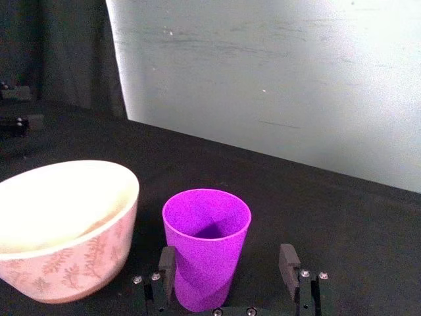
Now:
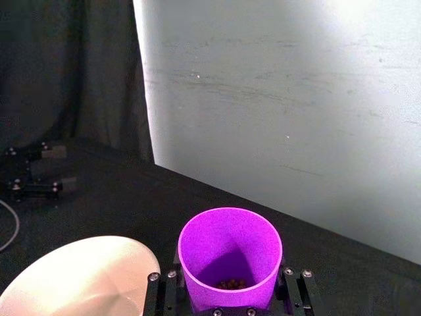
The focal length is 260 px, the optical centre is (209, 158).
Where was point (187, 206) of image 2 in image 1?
[165, 151]
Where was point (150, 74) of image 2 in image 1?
[120, 35]
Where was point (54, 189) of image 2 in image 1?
[19, 124]
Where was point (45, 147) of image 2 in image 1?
[5, 86]
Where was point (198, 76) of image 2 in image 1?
[171, 33]
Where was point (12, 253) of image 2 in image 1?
out of view
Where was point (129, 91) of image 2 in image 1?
[98, 52]
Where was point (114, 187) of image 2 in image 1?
[86, 139]
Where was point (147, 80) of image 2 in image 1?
[117, 41]
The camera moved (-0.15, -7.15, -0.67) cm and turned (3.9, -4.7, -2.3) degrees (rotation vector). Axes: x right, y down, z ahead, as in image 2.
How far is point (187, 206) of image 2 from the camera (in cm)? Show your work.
In image 1: (165, 151)
Lens distortion: small
With the camera's turn undone = (165, 151) rotated by (-3.9, 4.7, 2.3) degrees = (187, 167)
Shift in y = 167 - 206 = -39 px
Pixels from centre = 167 - 158 = 9 px
Depth = (focal length · move down - pixels from centre · move ahead) / shift = (260 · (-7.15) - 9 · (-0.67)) / (-39) = (-1859 - (-6.03)) / (-39) = -1852.97 / (-39) = 47.5 cm
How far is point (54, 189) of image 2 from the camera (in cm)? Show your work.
In image 1: (19, 124)
Lens distortion: small
With the camera's turn undone = (19, 124) rotated by (-3.9, 4.7, 2.3) degrees = (52, 136)
Shift in y = 136 - 189 = -53 px
Pixels from centre = 136 - 158 = -22 px
Depth = (focal length · move down - pixels from centre · move ahead) / shift = (260 · (-7.15) - (-22) · (-0.67)) / (-53) = (-1859 - 14.74) / (-53) = -1873.74 / (-53) = 35.4 cm
